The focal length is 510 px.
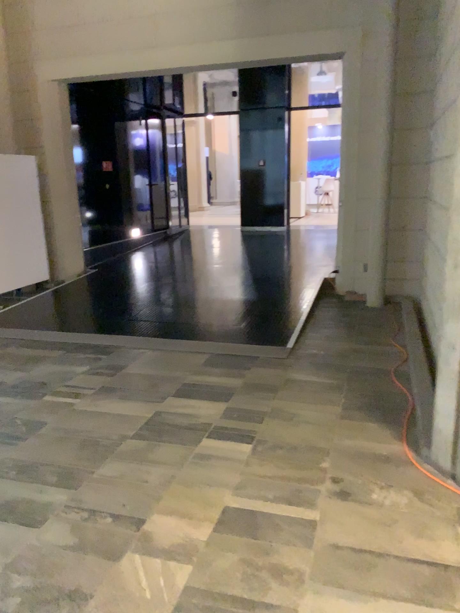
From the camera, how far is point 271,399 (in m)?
3.59

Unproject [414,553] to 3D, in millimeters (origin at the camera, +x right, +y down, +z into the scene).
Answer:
(769, 1051, 2105)

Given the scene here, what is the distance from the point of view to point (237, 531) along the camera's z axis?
225cm

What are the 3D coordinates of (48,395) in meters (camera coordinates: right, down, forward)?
(-1.33, 0.70, 3.74)

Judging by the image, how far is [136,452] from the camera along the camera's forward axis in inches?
115

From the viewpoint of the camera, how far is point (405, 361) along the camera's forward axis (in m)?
4.13

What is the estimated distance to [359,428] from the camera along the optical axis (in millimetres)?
3131

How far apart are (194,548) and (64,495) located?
772mm

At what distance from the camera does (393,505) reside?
7.90 ft

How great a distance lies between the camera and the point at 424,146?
15.4 ft

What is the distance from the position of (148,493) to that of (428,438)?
1.54 metres

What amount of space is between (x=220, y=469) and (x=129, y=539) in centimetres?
66

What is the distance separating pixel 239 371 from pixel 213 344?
0.70 meters

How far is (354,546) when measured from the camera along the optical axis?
2.16m

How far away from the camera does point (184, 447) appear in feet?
9.73

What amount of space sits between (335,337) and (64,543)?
3258 millimetres

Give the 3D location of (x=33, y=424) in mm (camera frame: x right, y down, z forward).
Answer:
(-1268, 805, 3295)

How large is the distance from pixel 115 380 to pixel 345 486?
208 centimetres
